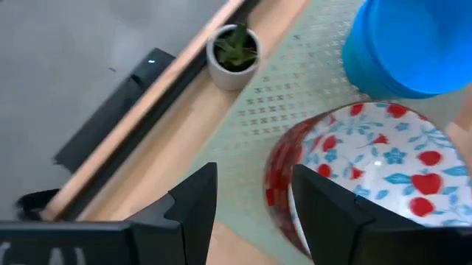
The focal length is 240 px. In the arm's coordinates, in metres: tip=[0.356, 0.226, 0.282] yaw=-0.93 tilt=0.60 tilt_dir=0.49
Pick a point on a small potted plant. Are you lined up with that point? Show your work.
Small potted plant: pixel (234, 47)
Spot straight below the gripper: (234, 185)
Offset right in the picture ≈ 0.004 m
Offset up in the picture ≈ 0.186 m
Picture right, in the arm's axes = (cos(yaw), sin(yaw)) = (cos(-0.93), sin(-0.93)) = (0.598, -0.802)
Picture up, in the arm's axes = (-sin(yaw), cos(yaw)) = (0.802, 0.598)
Move = offset right * picture right + offset up * picture up = 0.004 * (0.598, -0.802) + 0.186 * (0.802, 0.598) = (0.152, 0.108) m
Goal = tip + move = (0.356, 0.226) + (0.152, 0.108) = (0.508, 0.334) m
Length of the move = sqrt(0.152^2 + 0.108^2) = 0.186 m
Lined up (within 0.02 m)? 0.186 >= 0.02, so no
